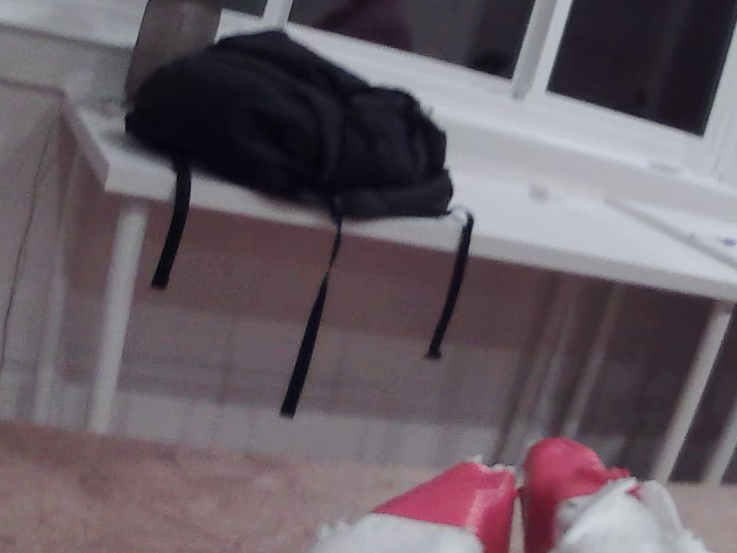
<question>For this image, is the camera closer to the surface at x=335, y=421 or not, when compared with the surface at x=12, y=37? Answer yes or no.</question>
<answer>no</answer>
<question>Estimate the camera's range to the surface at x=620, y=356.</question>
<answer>About 2.46 meters.</answer>
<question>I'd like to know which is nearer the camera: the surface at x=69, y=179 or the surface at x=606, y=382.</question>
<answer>The surface at x=69, y=179, by the look of it.</answer>
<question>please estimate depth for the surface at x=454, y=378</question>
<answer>2.33 meters from the camera.</answer>
